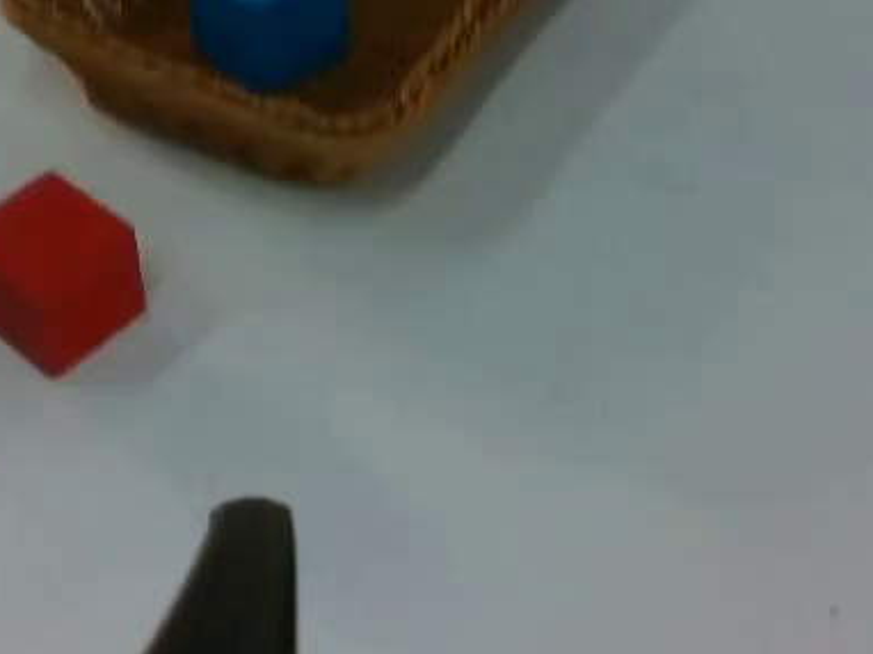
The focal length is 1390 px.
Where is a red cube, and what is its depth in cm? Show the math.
Location: (46, 259)
Opposite edges: (0, 203), (105, 339)
Span in pixels = √((105 − 0)² + (339 − 203)²) = 172 px
True span ≈ 6.3 cm
Depth = focal length × true span / span in pixels = 1390 × 6.3 / 172 = 50.9 cm
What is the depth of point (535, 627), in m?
0.434
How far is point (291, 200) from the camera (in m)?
0.576
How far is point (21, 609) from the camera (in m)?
0.446
